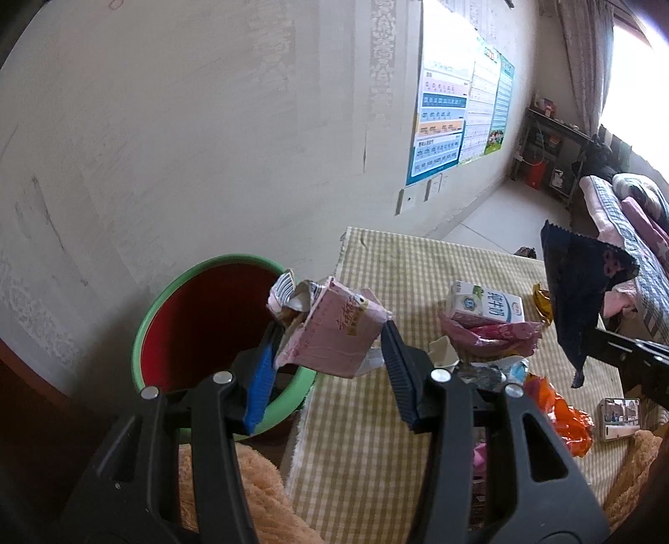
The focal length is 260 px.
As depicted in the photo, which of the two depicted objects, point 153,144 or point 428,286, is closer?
point 153,144

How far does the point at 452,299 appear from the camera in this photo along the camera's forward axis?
0.987ft

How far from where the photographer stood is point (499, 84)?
0.838m

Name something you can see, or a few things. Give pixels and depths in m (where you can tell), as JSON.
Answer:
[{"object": "crushed pink carton", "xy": [330, 330], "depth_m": 0.112}, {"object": "bed", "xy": [623, 220]}]

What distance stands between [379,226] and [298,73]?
0.496 metres

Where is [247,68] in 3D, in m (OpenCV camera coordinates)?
(-0.120, -0.275, 0.271)

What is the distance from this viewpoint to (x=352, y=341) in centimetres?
11.6

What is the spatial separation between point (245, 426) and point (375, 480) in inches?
7.96

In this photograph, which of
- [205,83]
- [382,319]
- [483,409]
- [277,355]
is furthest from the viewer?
[205,83]

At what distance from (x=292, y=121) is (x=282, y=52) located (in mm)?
124

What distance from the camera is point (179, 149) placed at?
0.279 m

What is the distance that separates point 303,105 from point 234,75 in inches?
5.29

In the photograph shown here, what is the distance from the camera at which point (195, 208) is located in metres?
0.347

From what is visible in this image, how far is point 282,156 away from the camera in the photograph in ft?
1.328

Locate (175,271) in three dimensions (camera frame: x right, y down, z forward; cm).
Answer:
(-26.2, 1.4, 37.3)

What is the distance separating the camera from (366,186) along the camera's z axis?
601 millimetres

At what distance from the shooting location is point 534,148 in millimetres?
1665

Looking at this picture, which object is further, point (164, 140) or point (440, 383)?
point (164, 140)
